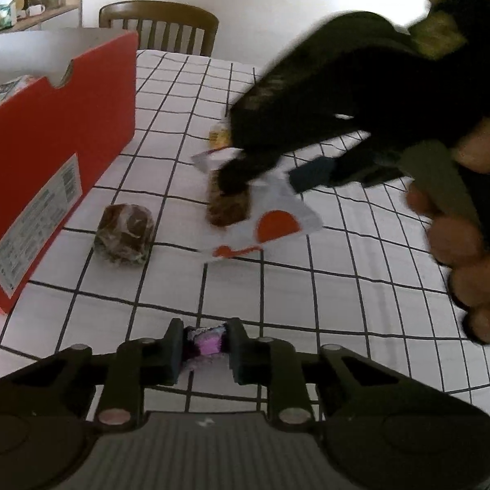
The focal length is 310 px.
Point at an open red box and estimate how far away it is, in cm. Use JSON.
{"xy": [44, 160], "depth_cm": 15.0}
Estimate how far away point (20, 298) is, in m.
0.161
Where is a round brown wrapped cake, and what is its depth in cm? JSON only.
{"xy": [124, 233], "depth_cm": 17.2}
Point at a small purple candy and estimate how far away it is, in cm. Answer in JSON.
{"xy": [206, 343], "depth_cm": 12.4}
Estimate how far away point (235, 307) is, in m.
0.181
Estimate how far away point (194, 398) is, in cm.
14.5
